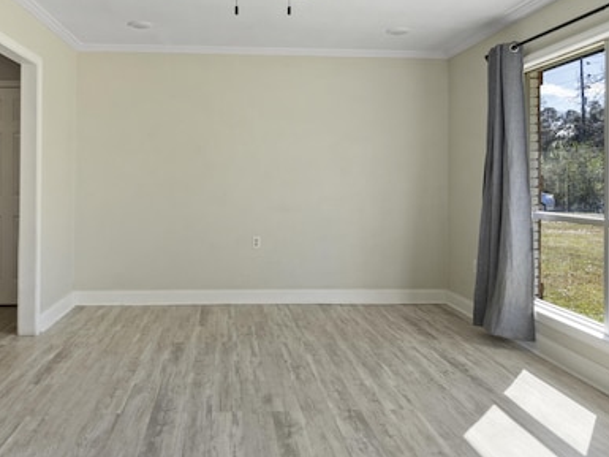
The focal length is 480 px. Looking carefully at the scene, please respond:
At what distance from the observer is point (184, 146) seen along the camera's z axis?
4731mm

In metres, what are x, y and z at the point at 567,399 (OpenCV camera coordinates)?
(1.48, 0.96, 2.97)

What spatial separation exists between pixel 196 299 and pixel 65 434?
8.31 ft

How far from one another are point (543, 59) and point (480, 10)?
618mm

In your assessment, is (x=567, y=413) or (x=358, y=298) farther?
(x=358, y=298)

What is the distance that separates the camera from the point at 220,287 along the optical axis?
4894 millimetres

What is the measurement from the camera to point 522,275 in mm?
3729

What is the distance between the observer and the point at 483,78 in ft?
14.3

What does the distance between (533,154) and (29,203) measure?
4.03 meters

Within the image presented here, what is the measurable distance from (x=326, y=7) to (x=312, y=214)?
2.06 meters

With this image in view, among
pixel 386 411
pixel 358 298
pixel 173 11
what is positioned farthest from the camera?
pixel 358 298

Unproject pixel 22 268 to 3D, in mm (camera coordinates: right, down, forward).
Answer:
(-2283, 320, 3766)

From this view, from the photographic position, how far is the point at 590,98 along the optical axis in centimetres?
332

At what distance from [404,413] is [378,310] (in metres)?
2.16

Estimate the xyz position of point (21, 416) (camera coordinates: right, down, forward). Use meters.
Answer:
(-1.47, 0.97, 2.47)

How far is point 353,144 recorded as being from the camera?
16.3 feet

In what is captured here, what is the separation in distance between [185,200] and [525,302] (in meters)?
3.10

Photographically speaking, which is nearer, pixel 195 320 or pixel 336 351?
pixel 336 351

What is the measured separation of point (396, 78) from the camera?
4.99 meters

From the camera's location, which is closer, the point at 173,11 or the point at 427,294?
the point at 173,11

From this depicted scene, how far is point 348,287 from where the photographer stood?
5.06 metres

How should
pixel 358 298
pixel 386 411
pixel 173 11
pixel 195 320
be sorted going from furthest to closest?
pixel 358 298, pixel 195 320, pixel 173 11, pixel 386 411

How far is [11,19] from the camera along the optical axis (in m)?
3.19
